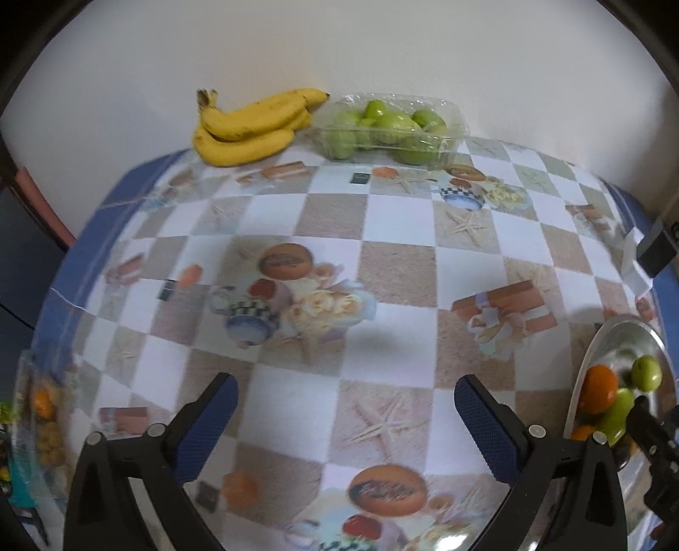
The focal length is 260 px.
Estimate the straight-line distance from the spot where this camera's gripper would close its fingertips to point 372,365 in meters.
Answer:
0.053

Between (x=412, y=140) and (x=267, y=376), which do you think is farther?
(x=412, y=140)

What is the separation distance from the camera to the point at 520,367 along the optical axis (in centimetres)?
16.2

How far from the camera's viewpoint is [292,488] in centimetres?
13.9

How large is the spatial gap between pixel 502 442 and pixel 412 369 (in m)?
0.110

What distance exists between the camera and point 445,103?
0.903 feet

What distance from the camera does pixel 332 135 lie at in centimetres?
26.6

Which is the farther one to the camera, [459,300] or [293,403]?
[459,300]

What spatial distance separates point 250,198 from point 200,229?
2.71 inches

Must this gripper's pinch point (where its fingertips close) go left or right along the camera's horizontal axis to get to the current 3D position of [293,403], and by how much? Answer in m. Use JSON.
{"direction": "left", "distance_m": 0.035}

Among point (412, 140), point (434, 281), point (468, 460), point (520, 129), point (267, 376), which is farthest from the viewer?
point (520, 129)

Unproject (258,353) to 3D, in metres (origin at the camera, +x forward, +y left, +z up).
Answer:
(0.189, 0.065, -0.042)

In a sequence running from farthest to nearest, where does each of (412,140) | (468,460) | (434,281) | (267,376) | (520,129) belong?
(520,129) → (412,140) → (434,281) → (267,376) → (468,460)

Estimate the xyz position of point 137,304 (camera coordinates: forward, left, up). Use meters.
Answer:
(0.225, 0.231, -0.006)

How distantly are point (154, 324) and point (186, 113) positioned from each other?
0.423 meters

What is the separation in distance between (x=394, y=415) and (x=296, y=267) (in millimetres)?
143

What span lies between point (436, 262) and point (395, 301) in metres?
0.052

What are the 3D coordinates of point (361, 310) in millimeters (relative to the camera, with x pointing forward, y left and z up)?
(198, -13, -10)

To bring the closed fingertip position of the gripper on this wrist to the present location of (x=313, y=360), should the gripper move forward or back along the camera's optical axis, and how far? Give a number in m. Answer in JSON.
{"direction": "forward", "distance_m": 0.053}

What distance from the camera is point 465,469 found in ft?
0.440

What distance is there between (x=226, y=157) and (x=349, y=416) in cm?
36.2

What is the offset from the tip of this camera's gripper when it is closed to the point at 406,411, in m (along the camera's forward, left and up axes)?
(0.030, -0.042, -0.041)

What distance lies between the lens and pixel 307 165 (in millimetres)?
298

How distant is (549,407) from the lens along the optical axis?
0.467ft

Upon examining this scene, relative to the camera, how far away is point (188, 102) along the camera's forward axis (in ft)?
1.050

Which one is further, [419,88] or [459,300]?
[419,88]

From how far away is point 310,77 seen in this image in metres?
0.290
